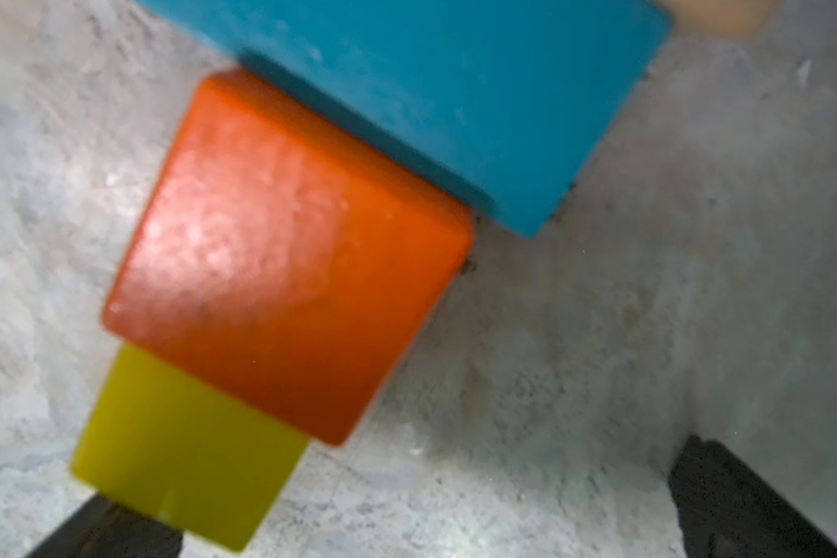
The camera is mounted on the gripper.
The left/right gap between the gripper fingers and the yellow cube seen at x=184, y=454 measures 0.031 m left.
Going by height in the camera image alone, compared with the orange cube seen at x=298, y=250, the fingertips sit lower.
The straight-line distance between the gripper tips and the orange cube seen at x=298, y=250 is 0.060 m.
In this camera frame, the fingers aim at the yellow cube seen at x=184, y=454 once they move up.
